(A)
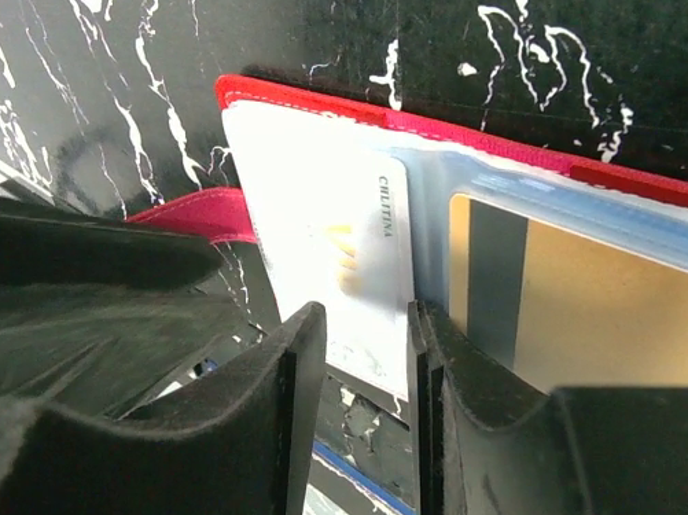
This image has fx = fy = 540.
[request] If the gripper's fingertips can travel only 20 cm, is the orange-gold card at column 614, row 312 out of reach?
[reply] nope
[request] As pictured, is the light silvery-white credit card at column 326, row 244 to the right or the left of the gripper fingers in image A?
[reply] left
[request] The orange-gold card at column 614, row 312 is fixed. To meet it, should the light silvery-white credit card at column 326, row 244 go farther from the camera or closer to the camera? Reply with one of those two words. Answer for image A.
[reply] closer
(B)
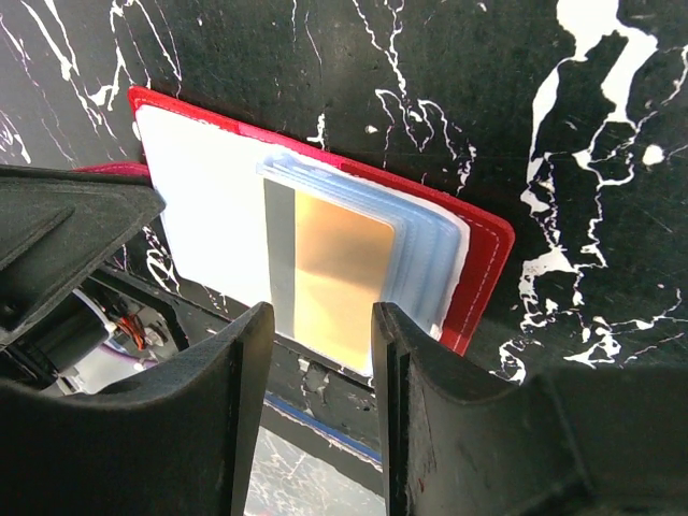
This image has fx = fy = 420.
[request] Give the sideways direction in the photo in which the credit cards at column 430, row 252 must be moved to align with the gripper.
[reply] left
